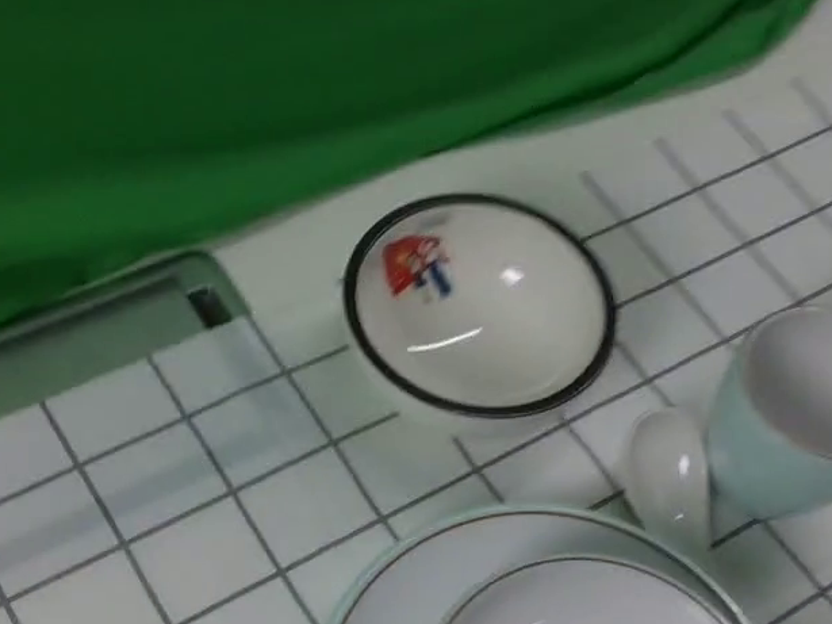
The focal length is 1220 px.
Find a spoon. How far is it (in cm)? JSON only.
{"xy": [667, 444], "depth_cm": 50.6}
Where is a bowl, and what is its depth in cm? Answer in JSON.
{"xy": [480, 309], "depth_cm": 53.5}
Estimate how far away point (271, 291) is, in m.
0.538
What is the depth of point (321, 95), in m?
0.524
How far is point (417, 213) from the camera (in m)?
0.515
